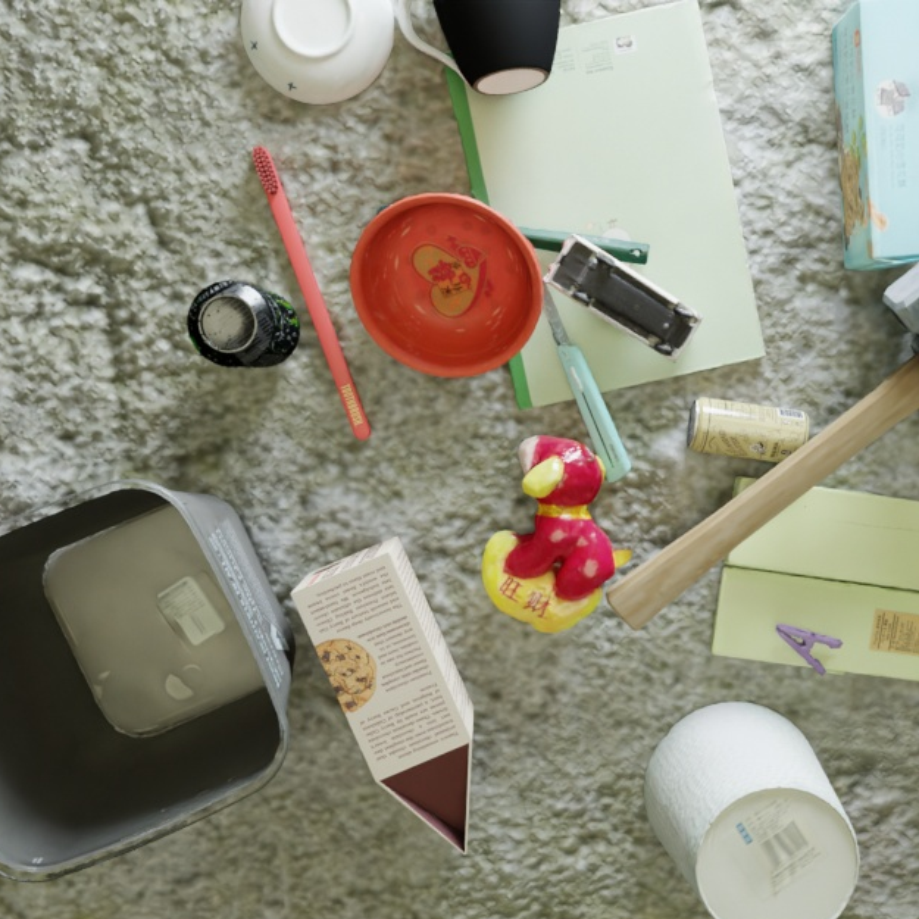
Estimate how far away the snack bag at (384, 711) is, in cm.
93.2
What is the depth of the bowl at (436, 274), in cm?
91.1
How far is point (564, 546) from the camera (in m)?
0.91
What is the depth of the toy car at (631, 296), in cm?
92.6
